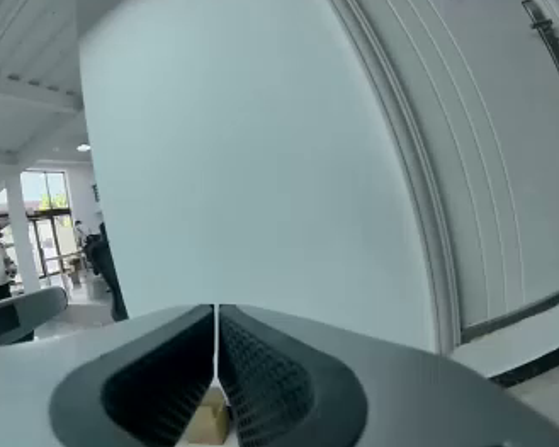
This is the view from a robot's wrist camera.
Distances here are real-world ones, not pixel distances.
Q1. distance from pixel column 271, row 172 to pixel column 264, row 31?
A1. My estimate is 626 millimetres.

Q2. Camera distance of pixel column 89, row 225?
A2. Roughly 4061 millimetres.

Q3. Looking at this photo, what's the depth of pixel column 255, row 264?
A3. It's 1109 millimetres away.

